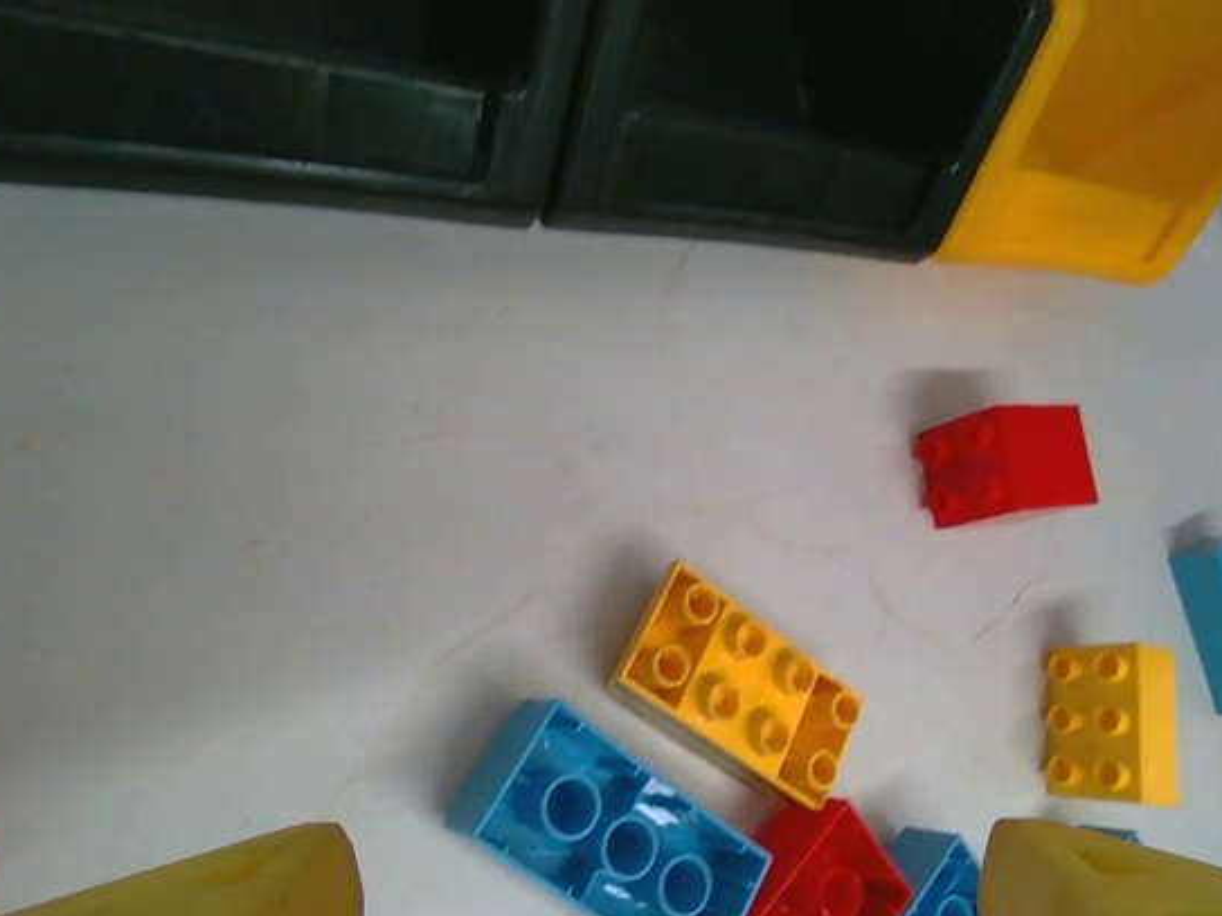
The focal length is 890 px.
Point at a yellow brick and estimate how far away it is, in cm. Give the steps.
Pixel: (705, 665)
Opposite edges: (709, 745), (780, 632)
Apparent size = sqrt((780 - 709)**2 + (745 - 632)**2) = 133 px
Physical size ~ 3.3 cm
Depth = focal length * physical size / apparent size = 890 * 3.3 / 133 = 22.1 cm
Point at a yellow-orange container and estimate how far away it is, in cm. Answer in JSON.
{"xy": [1151, 100], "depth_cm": 29.1}
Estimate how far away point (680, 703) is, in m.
0.20
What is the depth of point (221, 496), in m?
0.17
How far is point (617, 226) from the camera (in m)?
0.20
